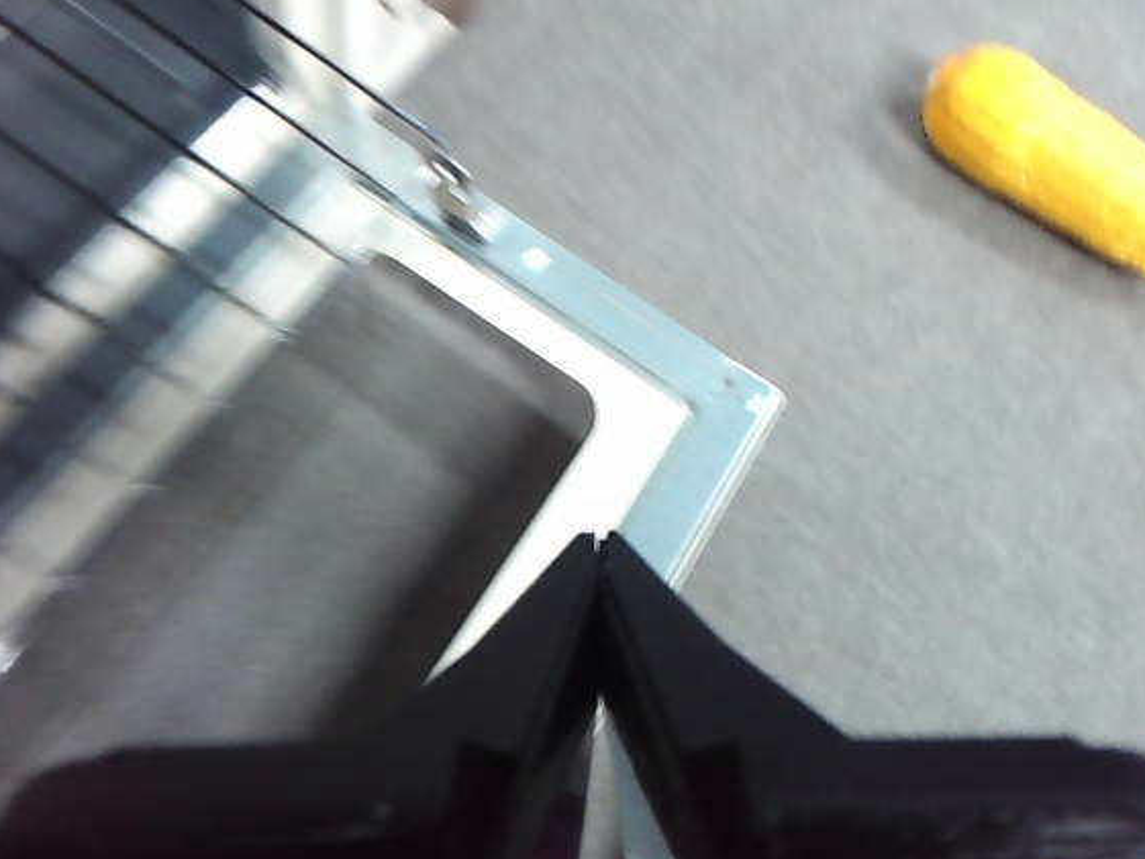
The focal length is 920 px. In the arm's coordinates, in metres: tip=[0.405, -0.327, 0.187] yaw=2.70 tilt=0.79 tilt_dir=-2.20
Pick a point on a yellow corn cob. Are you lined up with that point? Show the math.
Yellow corn cob: pixel (1074, 164)
Spot straight below the gripper: (495, 706)
Error right in the picture ≈ 0.213 m
Error up in the picture ≈ 0.197 m
Picture right, in the arm's axes = (cos(yaw), sin(yaw)) = (cos(2.70), sin(2.70)) = (-0.904, 0.427)
Picture up, in the arm's axes = (-sin(yaw), cos(yaw)) = (-0.427, -0.904)
Move = error right × picture right + error up × picture up = 0.213 × (-0.904, 0.427) + 0.197 × (-0.427, -0.904) = (-0.277, -0.087) m
Goal = tip + move = (0.405, -0.327) + (-0.277, -0.087) = (0.128, -0.414) m
Distance to move = √((-0.277)² + (-0.087)²) = 0.290 m
Lined up (within 0.02 m)? 0.290 ≥ 0.02, so no
